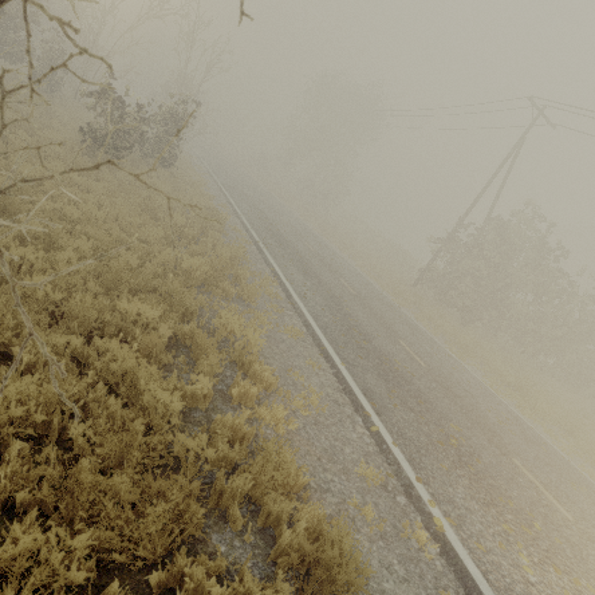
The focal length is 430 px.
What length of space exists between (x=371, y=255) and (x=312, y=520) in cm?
3051

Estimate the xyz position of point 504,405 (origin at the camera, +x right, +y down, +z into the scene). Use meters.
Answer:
(6.23, 3.29, 13.35)

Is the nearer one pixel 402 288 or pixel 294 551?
pixel 294 551

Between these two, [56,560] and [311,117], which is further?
[311,117]

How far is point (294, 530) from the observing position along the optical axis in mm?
4361

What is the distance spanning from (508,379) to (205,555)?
53.3ft

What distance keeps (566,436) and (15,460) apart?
16.0m

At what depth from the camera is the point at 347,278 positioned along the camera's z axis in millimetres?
18993

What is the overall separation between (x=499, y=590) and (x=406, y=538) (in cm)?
118

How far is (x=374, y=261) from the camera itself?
100 ft

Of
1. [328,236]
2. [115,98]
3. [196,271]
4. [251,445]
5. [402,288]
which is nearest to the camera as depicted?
[251,445]

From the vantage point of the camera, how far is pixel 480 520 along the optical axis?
21.0ft

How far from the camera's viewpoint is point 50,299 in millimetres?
5803

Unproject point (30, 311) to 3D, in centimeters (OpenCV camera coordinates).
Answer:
(-358, 19, 550)

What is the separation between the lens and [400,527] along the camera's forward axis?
18.4ft

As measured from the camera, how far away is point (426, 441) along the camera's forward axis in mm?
7940

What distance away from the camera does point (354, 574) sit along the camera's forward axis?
3700 mm

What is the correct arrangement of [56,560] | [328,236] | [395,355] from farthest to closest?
[328,236], [395,355], [56,560]

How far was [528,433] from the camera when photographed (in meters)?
11.8

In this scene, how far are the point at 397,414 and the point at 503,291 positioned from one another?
19.2 m

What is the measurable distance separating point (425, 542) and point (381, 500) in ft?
2.35

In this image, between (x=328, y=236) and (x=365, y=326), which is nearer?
(x=365, y=326)

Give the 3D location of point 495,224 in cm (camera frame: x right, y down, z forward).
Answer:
(1180, -436, 2677)
